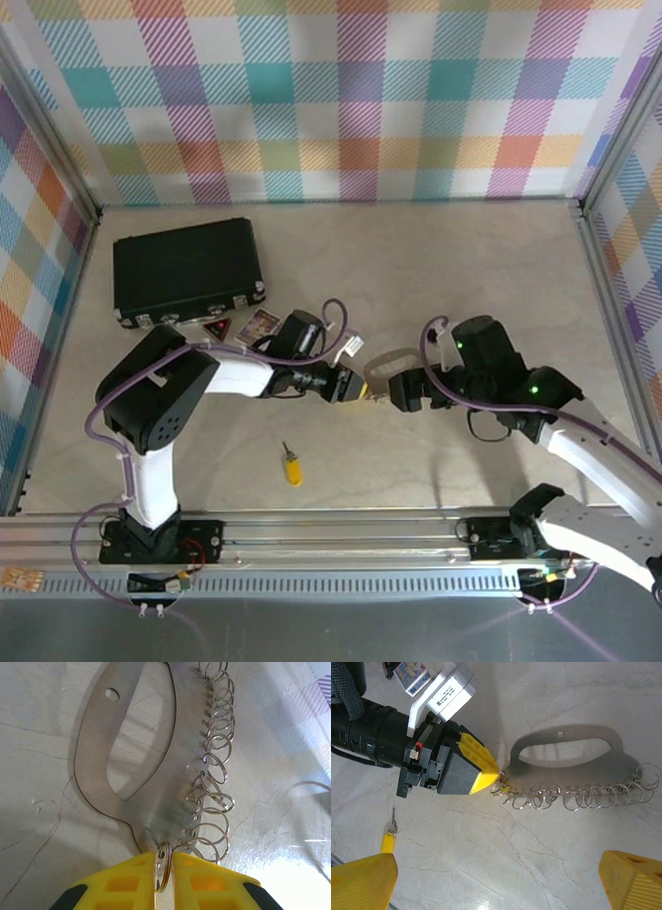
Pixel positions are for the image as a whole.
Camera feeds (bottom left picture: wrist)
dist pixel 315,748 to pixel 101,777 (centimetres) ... 34.1
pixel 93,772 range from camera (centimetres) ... 9.4
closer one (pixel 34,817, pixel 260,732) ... pixel 34,817
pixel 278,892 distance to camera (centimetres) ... 16.3
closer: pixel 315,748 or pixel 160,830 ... pixel 160,830
